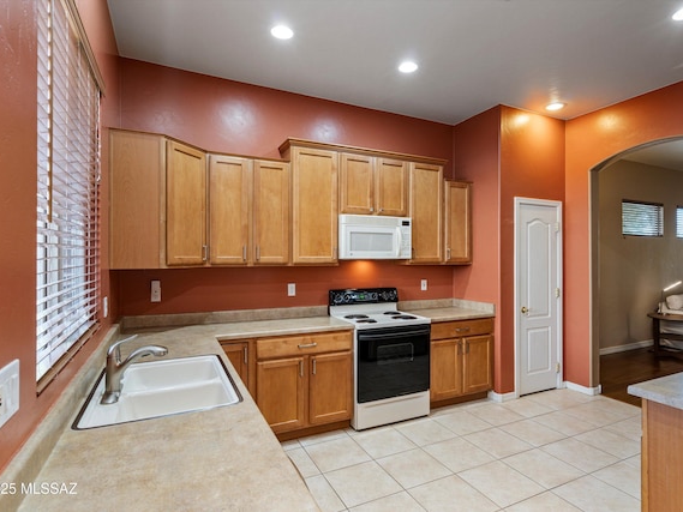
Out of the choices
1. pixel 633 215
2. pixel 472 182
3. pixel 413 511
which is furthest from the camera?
pixel 633 215

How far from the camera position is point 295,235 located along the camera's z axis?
3.31m

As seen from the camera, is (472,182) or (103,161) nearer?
(103,161)

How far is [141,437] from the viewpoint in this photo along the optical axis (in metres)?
1.26

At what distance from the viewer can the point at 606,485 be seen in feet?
7.96

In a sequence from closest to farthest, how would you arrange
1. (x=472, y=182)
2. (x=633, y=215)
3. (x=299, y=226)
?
(x=299, y=226)
(x=472, y=182)
(x=633, y=215)

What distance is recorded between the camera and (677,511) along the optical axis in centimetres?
155

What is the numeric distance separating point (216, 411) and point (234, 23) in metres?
2.45

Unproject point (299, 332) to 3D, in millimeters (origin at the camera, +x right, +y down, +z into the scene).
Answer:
(-332, 614, 3082)

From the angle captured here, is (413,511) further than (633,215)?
No

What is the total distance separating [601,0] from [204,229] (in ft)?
9.98

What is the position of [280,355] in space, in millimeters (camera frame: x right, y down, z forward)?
(-474, 779, 3022)

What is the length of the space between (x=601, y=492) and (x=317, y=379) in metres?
2.06

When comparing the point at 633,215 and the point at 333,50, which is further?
the point at 633,215

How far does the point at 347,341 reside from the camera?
3.25 metres

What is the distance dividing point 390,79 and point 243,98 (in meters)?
1.33

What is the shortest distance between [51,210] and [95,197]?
887 mm

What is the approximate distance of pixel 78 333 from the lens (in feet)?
5.69

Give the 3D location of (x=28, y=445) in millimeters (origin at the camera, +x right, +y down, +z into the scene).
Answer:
(-811, 493, 1030)

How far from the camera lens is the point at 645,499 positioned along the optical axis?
1658 millimetres

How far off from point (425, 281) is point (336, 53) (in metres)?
2.47

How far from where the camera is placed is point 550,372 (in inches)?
162

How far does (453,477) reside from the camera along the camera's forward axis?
8.30ft
